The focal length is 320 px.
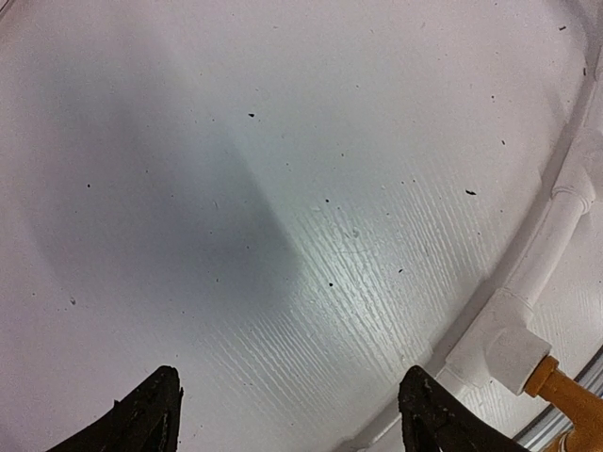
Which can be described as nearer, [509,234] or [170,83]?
[170,83]

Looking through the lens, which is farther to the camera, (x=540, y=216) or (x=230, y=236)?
(x=540, y=216)

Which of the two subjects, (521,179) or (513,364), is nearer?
(513,364)

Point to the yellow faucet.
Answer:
(570, 400)

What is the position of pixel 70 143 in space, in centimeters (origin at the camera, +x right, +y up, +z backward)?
(-12.8, 4.4, -15.0)

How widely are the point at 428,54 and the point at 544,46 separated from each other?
128 millimetres

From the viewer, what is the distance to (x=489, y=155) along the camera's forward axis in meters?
0.181

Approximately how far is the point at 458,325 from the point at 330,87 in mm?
174

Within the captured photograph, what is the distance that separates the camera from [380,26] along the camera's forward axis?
0.164 metres

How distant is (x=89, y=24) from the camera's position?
0.468ft

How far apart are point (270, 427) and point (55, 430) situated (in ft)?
0.579

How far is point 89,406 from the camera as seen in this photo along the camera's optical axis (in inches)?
6.60

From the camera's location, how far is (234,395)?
17.8 centimetres

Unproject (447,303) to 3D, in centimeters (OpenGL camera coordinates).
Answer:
(10.0, -5.4, -18.8)

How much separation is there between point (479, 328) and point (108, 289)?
230 mm

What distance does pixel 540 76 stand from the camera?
0.596ft

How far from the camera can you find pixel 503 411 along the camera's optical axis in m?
0.213

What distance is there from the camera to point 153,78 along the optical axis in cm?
15.2
